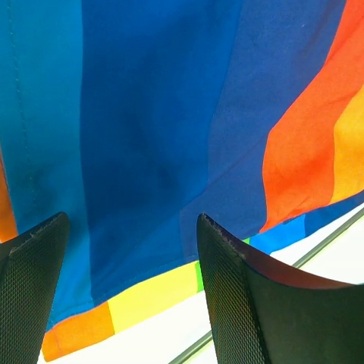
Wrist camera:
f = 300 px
Would the gripper still be short of the blue fabric seen at <142, 137> after advancing 6.5 centimeters in the direction it points? Yes or no? -> no
aligned with the blue fabric seen at <142, 137> within 1.3 centimeters? Yes or no? -> no
